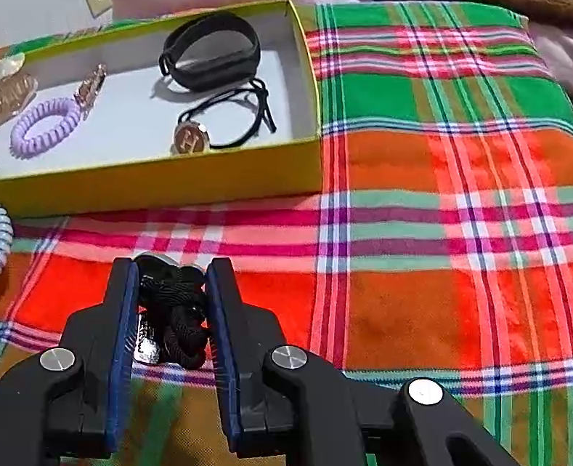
**What distance is the point at (393, 328) from the camera at (inches)? A rough figure will do. Spell it out.**
six inches

**If I drew a straight line from the point at (230, 383) to the point at (393, 328), how long would it be (inches)? A rough figure will do. Spell it out.**
four inches

**Find the distance between the point at (419, 363) and the camera. (in inches) A rough figure will do. Spell it out.**
six inches

**How far is the point at (178, 222) from where the picture was taken (inches)? A rough figure will do. Spell it out.**
eight inches

